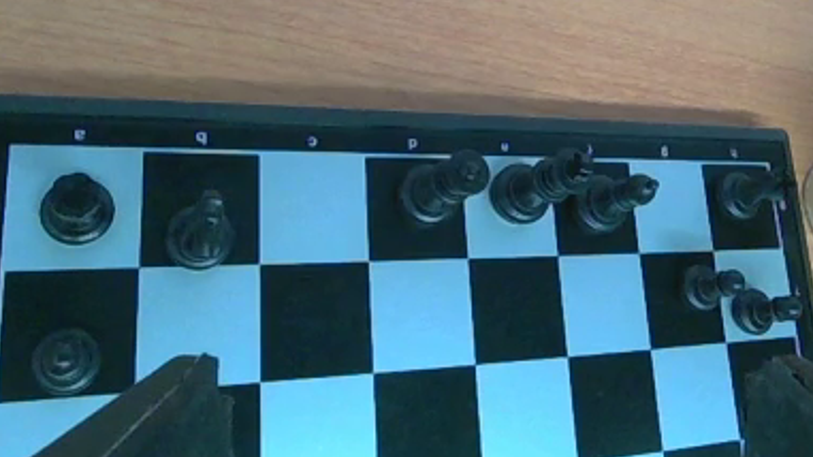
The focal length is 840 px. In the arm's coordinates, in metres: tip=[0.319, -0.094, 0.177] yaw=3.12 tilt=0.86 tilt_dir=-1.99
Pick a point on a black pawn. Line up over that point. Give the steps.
Black pawn: pixel (434, 188)
Going straight down, the gripper lands at: (262, 408)
Gap right in the image ≈ 0.040 m
Gap up in the image ≈ 0.060 m
Image right, in the arm's axes = (cos(yaw), sin(yaw)) = (cos(3.12), sin(3.12)) = (-1.000, 0.022)
Image up, in the arm's axes = (-sin(yaw), cos(yaw)) = (-0.022, -1.000)
Move = gap right · image right + gap up · image up = 0.040 · (-1.000, 0.022) + 0.060 · (-0.022, -1.000) = (-0.041, -0.059) m
Goal = tip + move = (0.319, -0.094) + (-0.041, -0.059) = (0.278, -0.153) m
Length of the move = √((-0.041)² + (-0.059)²) = 0.072 m
Lined up before moving (within 0.02 m)? 0.072 ≥ 0.02, so no
